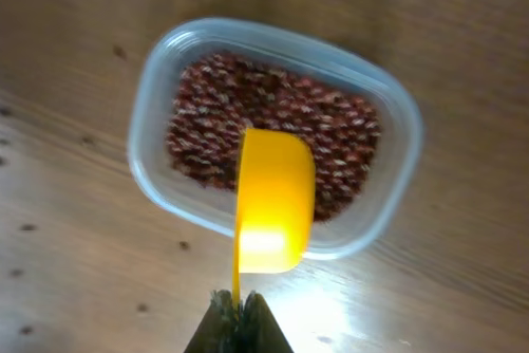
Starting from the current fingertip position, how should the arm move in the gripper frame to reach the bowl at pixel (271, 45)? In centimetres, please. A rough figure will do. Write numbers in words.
right by one centimetre, up by six centimetres, forward by thirteen centimetres
